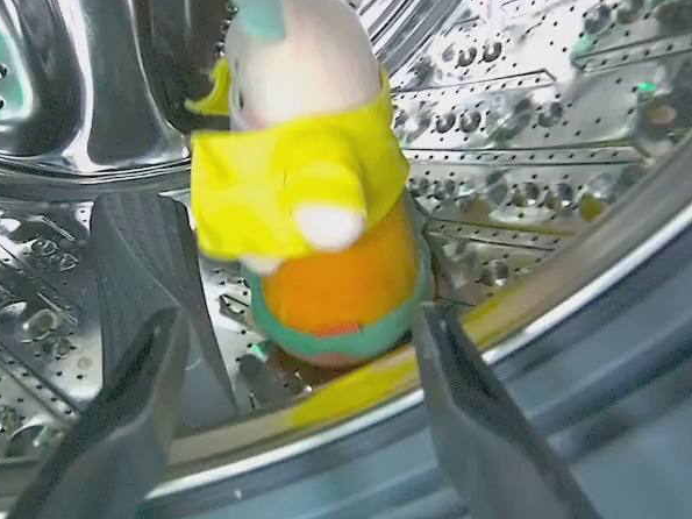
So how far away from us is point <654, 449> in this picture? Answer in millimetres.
122 mm or so.
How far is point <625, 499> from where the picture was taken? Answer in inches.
4.7 in.
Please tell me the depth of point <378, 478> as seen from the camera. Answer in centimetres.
Close to 14.1 cm.
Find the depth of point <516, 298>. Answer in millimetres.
Estimated at 155 mm.
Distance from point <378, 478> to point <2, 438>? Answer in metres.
Estimated: 0.104 m.
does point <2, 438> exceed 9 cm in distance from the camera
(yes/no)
yes
